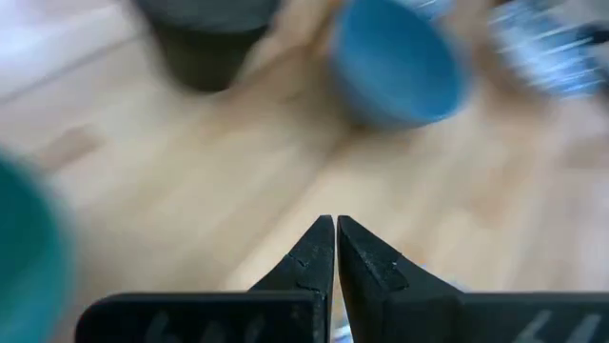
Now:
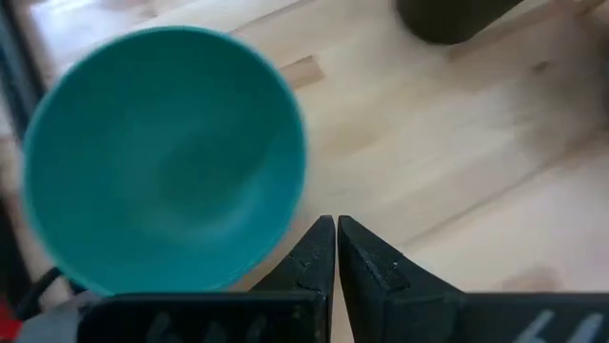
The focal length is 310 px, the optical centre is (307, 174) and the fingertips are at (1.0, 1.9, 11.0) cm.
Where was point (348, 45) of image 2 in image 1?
[117, 109]
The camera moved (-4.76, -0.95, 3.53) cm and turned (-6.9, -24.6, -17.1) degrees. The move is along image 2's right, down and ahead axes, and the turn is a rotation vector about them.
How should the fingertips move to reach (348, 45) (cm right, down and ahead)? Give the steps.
Same point in image 1: (117, 109)
Lens distortion: small
Corrected for the turn = (117, 109) rotated by (6.9, 24.6, 17.1) degrees = (293, 50)
Shift in x = 293 - 348 = -55 px
Pixels from centre = 293 - 307 = -14 px
Depth = (focal length * move right - pixels from centre * move ahead) / shift = (310 * (-4.76) - (-14) * 3.53) / (-55) = (-1475.6 - (-49.42)) / (-55) = -1426.18 / (-55) = 25.9 cm
Right of the camera = (x - centre x) * depth / focal length = (348 - 307) * 25.9 / 310 = 3.4 cm
Down from the camera = (y - centre y) * depth / focal length = (45 - 174) * 25.9 / 310 = -10.8 cm
Offset = (right, down, depth) - fingertips = (3.4, -10.8, 25.9) - (1.0, 1.9, 11.0) = (2.4, -12.7, 14.9) cm
Between the fingers? no
